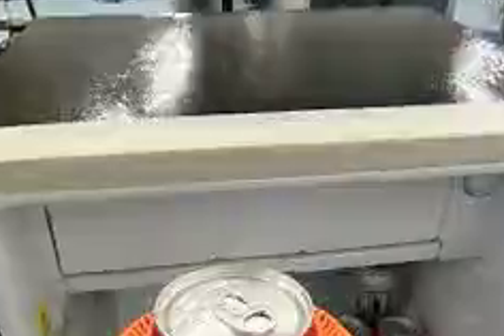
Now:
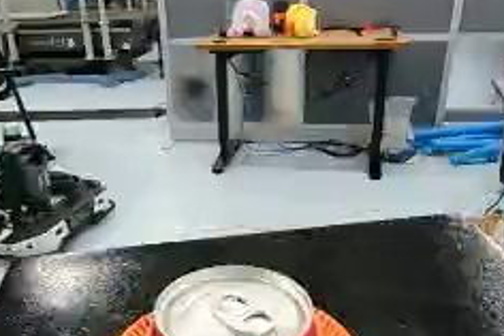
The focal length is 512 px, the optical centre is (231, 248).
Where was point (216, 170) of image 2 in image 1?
hidden
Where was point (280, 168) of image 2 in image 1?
hidden
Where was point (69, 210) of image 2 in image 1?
hidden
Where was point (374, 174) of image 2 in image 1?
hidden
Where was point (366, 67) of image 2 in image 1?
out of view
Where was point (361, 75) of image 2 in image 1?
out of view
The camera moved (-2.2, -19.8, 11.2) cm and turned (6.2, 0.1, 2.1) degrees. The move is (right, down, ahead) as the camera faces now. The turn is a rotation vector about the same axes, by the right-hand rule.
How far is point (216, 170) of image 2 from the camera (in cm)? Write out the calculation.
Match in image 1: hidden, so can't triangulate
Estimated depth: about 297.6 cm
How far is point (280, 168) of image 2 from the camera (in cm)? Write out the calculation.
Match in image 1: hidden, so can't triangulate
Estimated depth: about 302.8 cm
